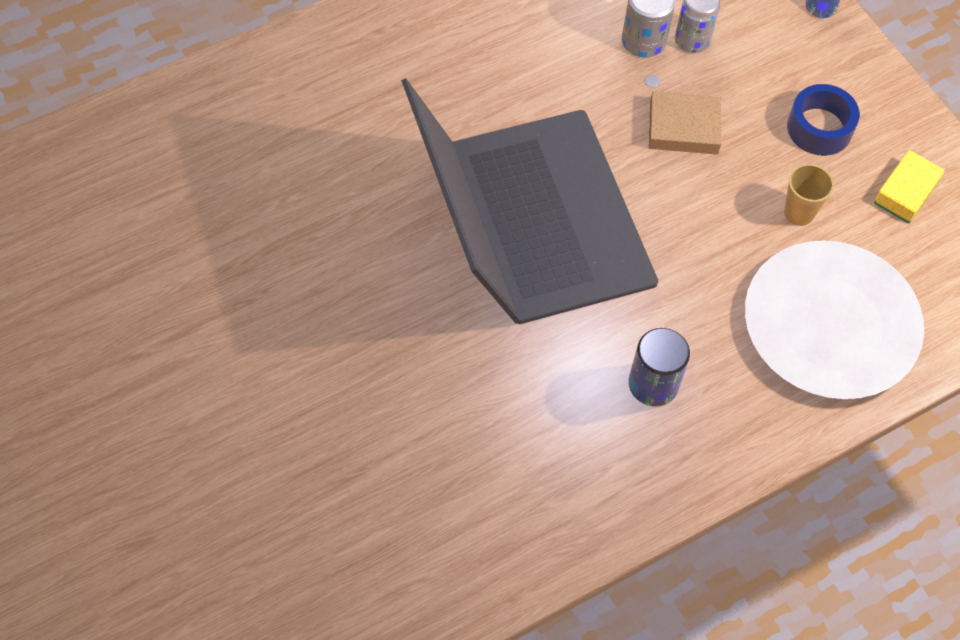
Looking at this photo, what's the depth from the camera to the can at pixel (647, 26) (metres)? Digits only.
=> 2.43
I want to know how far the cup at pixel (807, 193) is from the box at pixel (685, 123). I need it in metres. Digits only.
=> 0.22
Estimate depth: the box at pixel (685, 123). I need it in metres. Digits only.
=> 2.41
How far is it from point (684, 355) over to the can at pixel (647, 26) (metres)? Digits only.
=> 0.60
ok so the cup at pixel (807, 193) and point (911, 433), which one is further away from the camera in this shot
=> point (911, 433)
